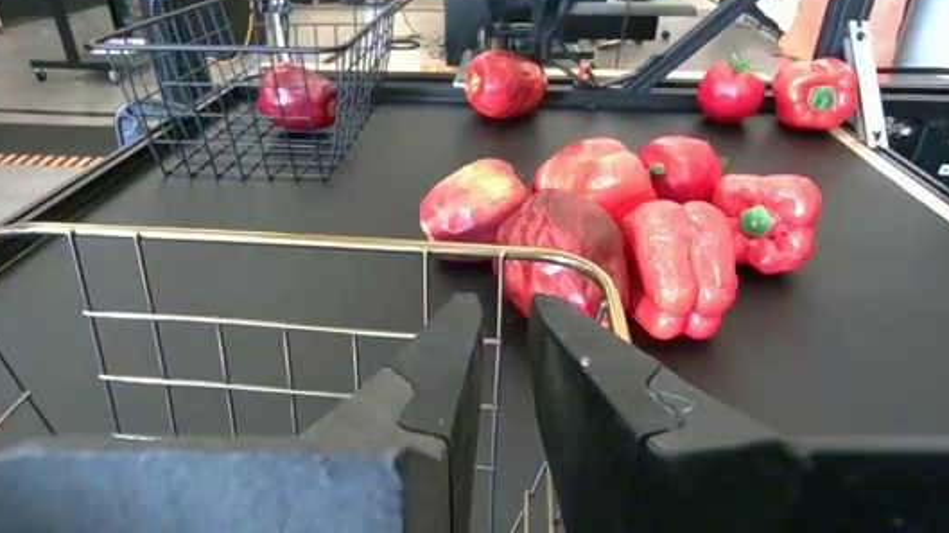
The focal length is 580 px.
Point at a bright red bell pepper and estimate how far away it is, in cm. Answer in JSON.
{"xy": [682, 162], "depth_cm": 40.2}
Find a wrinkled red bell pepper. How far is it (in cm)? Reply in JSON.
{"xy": [677, 235], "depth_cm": 33.1}
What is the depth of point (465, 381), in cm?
7.1
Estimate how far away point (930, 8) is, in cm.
268.7
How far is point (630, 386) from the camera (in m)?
0.07
